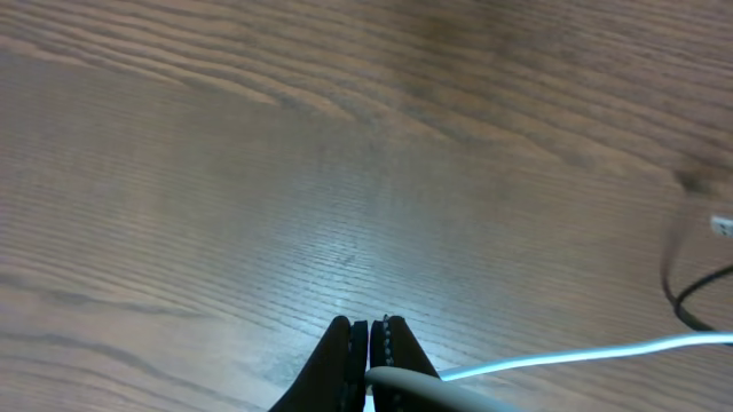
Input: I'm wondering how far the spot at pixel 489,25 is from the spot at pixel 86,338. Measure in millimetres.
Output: 421 millimetres or so.
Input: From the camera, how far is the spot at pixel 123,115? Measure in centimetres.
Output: It's 29.8 centimetres away.
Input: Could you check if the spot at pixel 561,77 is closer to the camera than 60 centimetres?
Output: yep
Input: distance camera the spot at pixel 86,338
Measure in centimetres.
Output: It's 32.2 centimetres away.
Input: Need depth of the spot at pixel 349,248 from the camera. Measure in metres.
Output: Roughly 0.298 metres from the viewpoint.
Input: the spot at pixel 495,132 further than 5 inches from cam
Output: yep
